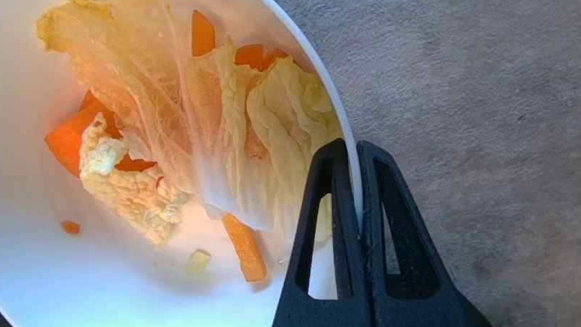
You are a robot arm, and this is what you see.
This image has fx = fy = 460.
In camera coordinates, the carpet at column 501, row 90 has a depth of 66.7 centimeters.
Seen from the camera, the point at column 541, row 72 lies at a depth of 64.8 centimeters.
The range from the camera to the point at column 392, row 141 is 72.1 centimeters.
As far as I can tell, the point at column 534, row 311 is 75.2 centimeters from the camera.
The point at column 515, row 236 has a depth from the camera of 72.3 centimeters.
